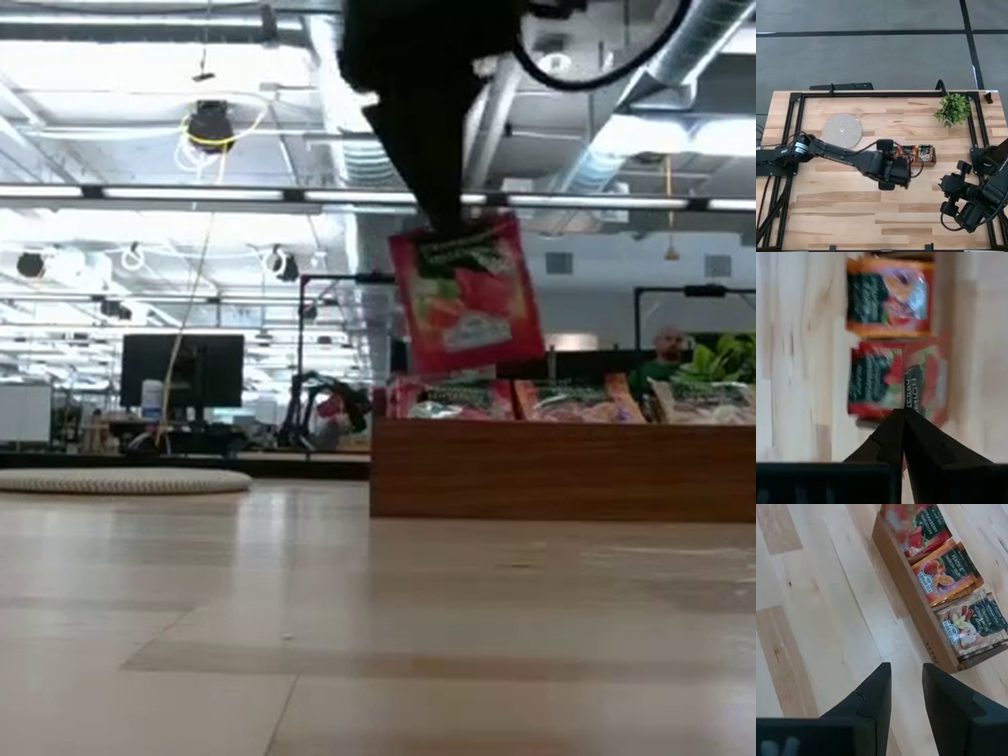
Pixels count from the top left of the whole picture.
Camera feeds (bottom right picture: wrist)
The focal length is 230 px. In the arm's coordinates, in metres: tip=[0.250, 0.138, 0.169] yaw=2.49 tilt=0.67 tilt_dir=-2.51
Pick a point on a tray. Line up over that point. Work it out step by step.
Tray: at (905, 595)
Where the gripper would land: (861, 686)
Offset right in the image ≈ 0.057 m
Offset up in the image ≈ 0.125 m
Image right, in the arm's axes = (cos(yaw), sin(yaw)) = (cos(2.49), sin(2.49)) = (-0.795, 0.606)
Image up, in the arm's axes = (-sin(yaw), cos(yaw)) = (-0.606, -0.795)
Move = offset right · image right + offset up · image up = 0.057 · (-0.795, 0.606) + 0.125 · (-0.606, -0.795) = (-0.121, -0.065) m
Target = tip + move = (0.250, 0.138) + (-0.121, -0.065) = (0.129, 0.073) m
Length of the move = √((-0.121)² + (-0.065)²) = 0.137 m
Lined up already (within 0.02 m)? 0.137 ≥ 0.02, so no
